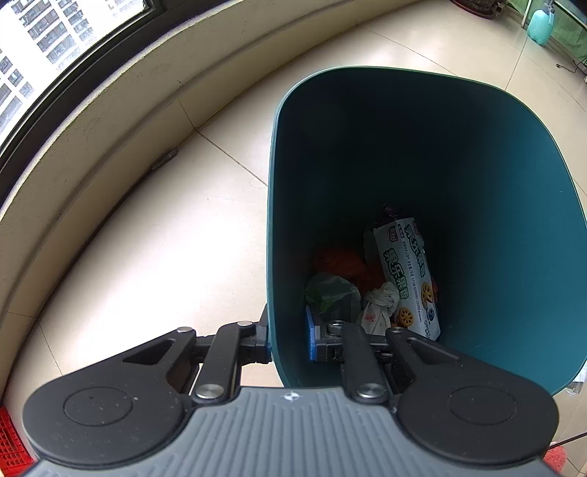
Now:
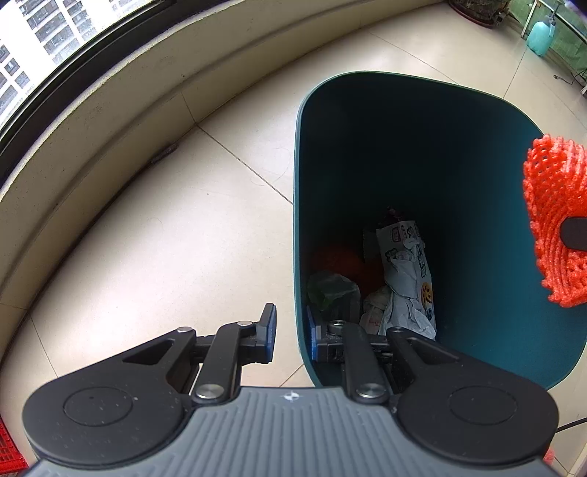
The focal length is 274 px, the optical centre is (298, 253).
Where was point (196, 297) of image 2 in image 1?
[198, 301]
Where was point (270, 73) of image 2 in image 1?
[267, 74]
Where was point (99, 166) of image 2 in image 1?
[101, 175]
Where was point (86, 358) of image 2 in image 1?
[90, 361]
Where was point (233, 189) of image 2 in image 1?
[233, 192]
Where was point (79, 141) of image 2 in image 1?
[79, 152]
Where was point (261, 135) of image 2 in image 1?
[259, 138]
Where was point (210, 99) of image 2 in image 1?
[208, 104]
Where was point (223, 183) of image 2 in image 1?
[223, 187]
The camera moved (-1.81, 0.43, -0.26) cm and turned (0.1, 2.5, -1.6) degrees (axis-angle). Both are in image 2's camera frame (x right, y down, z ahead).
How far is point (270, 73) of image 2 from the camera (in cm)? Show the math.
Match in image 1: (267, 74)
Lens distortion: too large to triangulate
Depth ≈ 56.0 cm
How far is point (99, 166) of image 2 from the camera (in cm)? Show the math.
Match in image 1: (101, 175)
Lens distortion: too large to triangulate
Depth ≈ 40.4 cm
